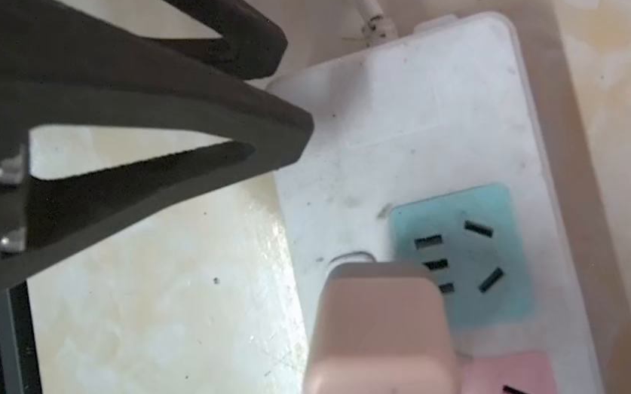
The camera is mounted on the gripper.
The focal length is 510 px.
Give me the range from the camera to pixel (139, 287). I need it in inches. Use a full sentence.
Pixel (139, 287) appears at a camera distance of 8.3 inches.
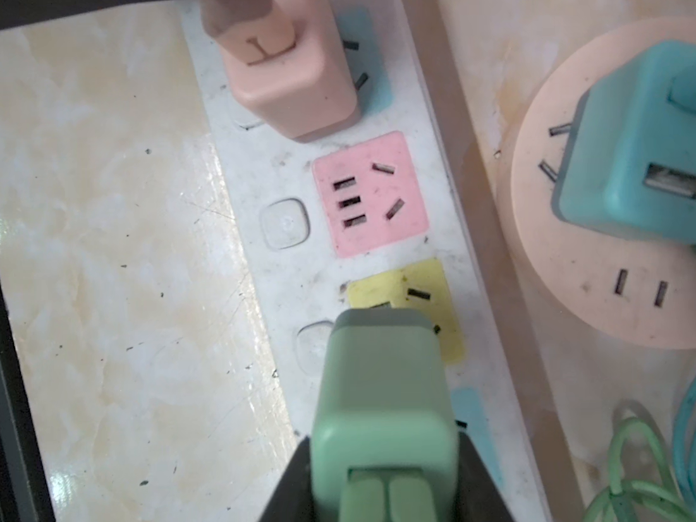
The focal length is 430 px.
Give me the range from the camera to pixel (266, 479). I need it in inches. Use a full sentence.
Pixel (266, 479) appears at a camera distance of 7.7 inches.
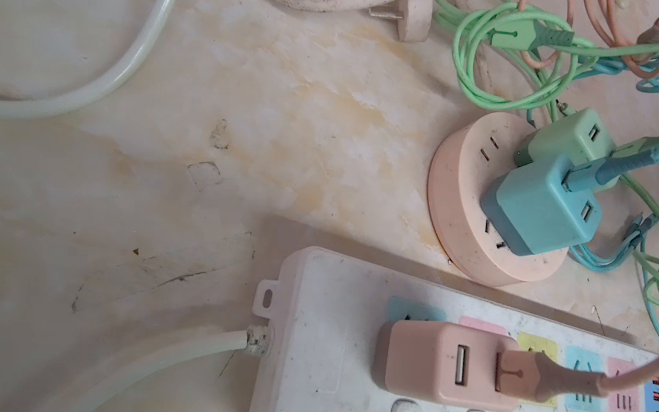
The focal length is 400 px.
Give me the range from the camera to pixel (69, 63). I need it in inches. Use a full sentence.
Pixel (69, 63) appears at a camera distance of 7.0 inches.
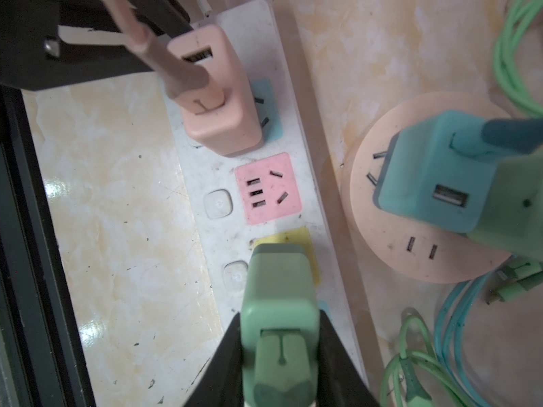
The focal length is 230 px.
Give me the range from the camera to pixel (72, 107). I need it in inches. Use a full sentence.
Pixel (72, 107) appears at a camera distance of 7.1 inches.
